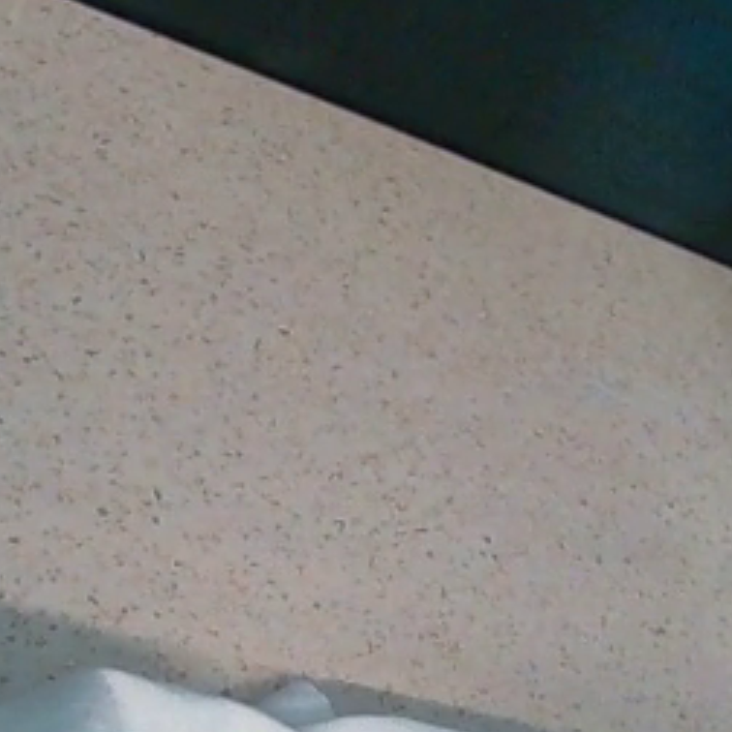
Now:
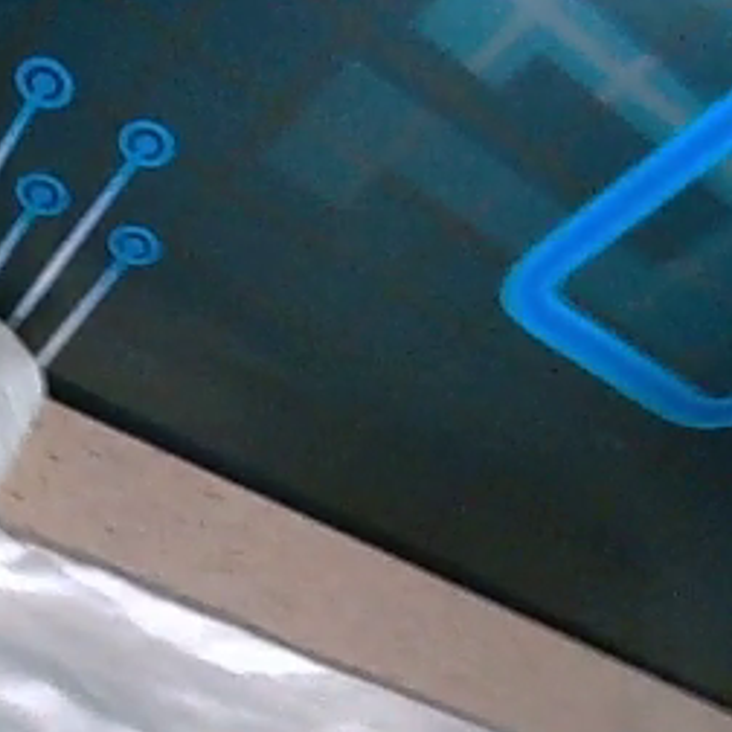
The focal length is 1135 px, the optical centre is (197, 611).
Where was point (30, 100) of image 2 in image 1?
out of view
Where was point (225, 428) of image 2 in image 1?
out of view
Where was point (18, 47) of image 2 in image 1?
out of view
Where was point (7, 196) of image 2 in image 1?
out of view
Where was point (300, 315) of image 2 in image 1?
out of view
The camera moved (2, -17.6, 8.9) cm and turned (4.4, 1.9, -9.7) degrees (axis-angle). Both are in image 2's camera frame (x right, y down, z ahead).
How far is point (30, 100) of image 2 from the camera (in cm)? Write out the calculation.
In image 1: out of view, so can't triangulate
Estimated depth ≈ 34.9 cm
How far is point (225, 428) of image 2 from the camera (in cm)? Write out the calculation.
In image 1: out of view, so can't triangulate
Estimated depth ≈ 47.9 cm
